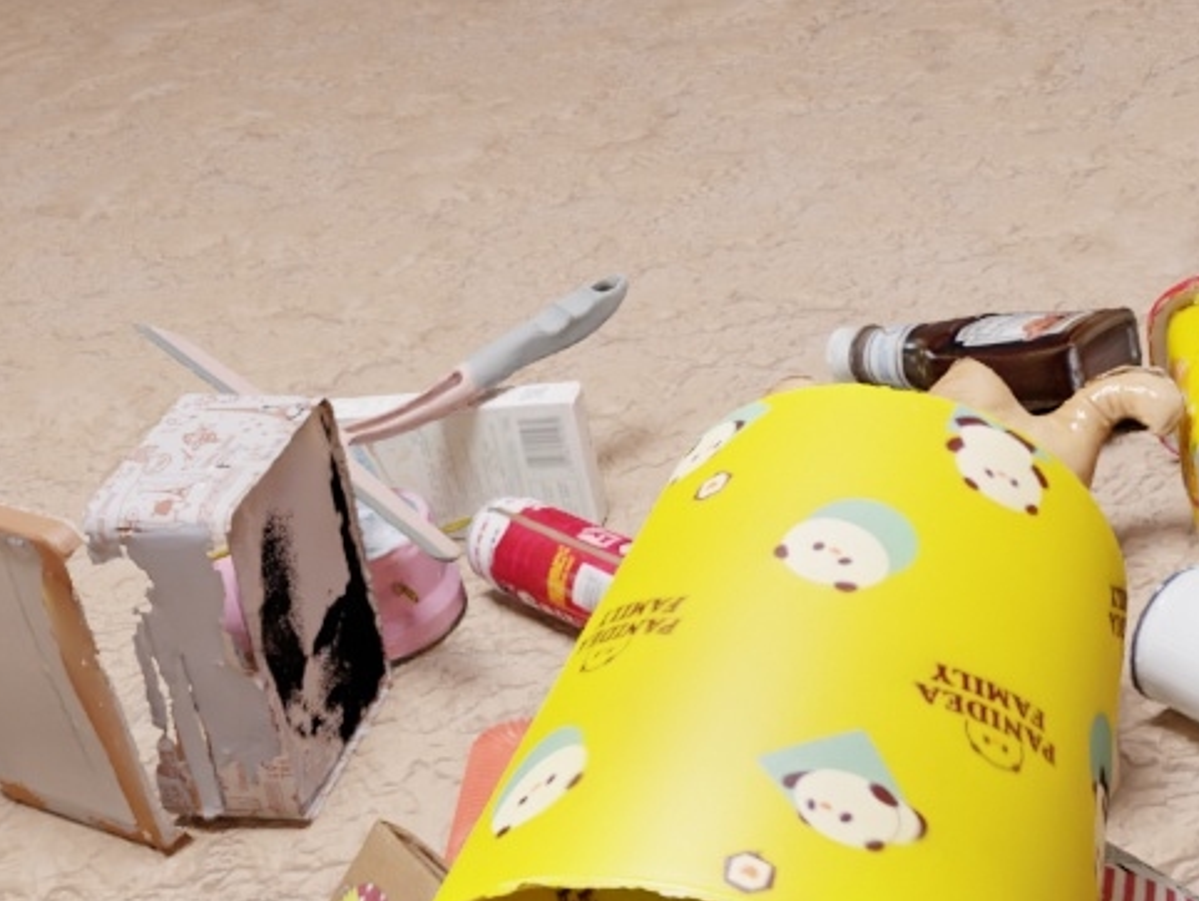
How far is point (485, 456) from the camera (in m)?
1.274
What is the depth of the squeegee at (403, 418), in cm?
123.7
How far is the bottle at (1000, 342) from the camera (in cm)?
131.2
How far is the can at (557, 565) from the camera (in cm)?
119.3
